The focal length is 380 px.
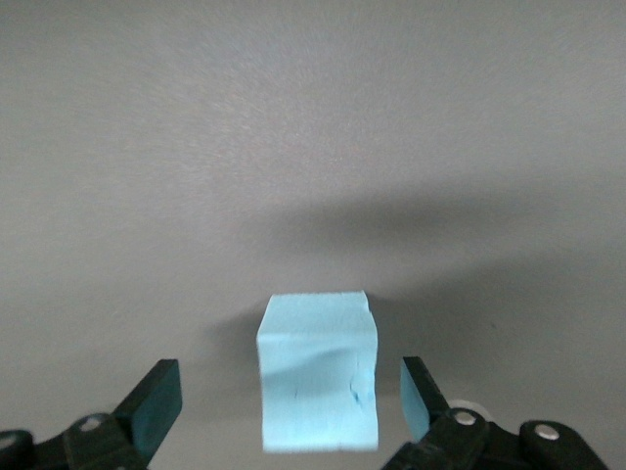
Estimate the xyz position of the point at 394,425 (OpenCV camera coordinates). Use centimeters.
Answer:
(5.1, 12.2, 24.7)

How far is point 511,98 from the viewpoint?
8.37 inches

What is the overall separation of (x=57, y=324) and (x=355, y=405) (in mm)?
197

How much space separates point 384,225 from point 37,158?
0.21m

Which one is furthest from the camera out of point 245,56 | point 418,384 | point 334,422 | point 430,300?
point 430,300

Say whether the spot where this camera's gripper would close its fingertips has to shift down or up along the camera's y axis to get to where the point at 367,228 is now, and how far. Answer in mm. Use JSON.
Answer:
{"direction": "up", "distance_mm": 69}

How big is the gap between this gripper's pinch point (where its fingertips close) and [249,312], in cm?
8.1

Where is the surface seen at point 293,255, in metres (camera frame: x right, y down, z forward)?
(-0.013, 0.010, 0.230)

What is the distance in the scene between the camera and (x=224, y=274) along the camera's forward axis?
0.23 meters

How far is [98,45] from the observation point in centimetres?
21.4

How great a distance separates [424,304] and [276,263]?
9.4 centimetres

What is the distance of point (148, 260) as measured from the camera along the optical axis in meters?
0.23

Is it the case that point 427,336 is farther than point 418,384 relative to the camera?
Yes

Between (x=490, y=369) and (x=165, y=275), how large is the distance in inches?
8.38

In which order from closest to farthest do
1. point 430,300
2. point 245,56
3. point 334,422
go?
1. point 334,422
2. point 245,56
3. point 430,300

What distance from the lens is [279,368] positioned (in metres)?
0.18

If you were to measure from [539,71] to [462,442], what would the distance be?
204 millimetres

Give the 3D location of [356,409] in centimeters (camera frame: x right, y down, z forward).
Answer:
(1.9, 8.1, 17.9)

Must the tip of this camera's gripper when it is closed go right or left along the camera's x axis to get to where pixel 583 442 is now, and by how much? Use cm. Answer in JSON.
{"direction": "right", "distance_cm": 7.7}

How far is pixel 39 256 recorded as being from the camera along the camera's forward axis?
234mm

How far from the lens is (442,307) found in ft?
0.77

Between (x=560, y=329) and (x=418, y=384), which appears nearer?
(x=418, y=384)

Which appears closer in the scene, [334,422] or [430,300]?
[334,422]

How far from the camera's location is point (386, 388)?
24.3cm

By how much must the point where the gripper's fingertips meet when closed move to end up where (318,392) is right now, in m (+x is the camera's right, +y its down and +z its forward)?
(0.011, 0.010, 0.014)

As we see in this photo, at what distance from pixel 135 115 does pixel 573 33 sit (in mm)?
250

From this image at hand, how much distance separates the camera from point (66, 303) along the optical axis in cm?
23.9
